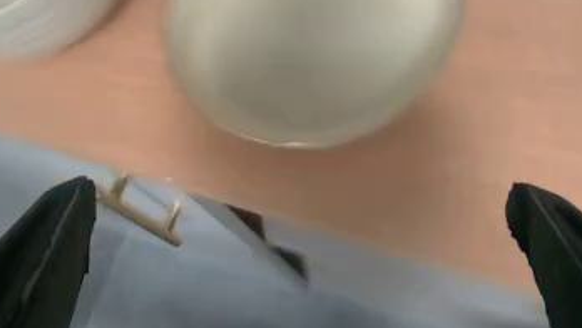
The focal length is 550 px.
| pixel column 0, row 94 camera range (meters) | 0.311 |
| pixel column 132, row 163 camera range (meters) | 0.272 |
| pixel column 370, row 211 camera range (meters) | 0.238 |
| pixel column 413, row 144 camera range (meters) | 0.247 |
